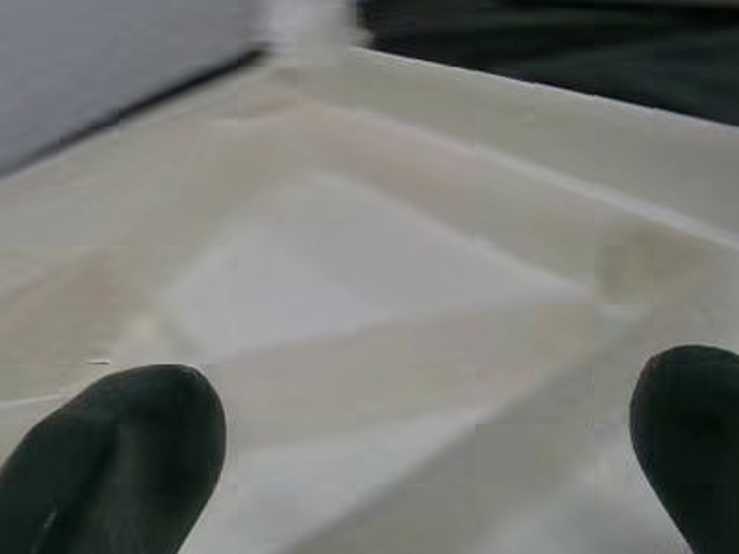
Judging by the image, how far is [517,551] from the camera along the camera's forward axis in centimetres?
14.1

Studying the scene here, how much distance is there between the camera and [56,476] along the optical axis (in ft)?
0.211

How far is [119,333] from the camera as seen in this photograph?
255mm

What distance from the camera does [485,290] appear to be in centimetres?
22.6

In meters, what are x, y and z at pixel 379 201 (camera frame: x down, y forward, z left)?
(-0.028, 0.294, -0.004)

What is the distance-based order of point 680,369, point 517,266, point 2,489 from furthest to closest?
1. point 517,266
2. point 680,369
3. point 2,489

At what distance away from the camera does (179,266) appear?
28.7 cm

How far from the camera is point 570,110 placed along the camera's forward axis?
257mm

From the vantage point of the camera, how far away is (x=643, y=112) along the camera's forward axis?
0.763 ft

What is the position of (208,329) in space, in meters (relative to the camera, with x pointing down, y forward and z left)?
(0.018, 0.249, 0.053)

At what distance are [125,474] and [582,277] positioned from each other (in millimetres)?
173

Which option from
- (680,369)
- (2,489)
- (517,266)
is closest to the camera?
(2,489)

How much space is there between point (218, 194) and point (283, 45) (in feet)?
0.366

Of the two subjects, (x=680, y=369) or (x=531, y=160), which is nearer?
(x=680, y=369)

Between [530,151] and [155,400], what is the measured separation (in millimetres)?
209

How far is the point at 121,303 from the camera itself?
266mm

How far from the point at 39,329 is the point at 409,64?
19.3 centimetres

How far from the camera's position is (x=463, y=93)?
30.5 centimetres

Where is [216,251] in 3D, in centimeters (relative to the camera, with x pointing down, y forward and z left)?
(-0.9, 29.3, 5.9)

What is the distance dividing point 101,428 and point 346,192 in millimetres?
238

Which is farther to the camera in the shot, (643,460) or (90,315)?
(90,315)

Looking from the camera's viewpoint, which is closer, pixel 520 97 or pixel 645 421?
pixel 645 421

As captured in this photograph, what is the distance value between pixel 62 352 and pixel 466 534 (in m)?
0.157
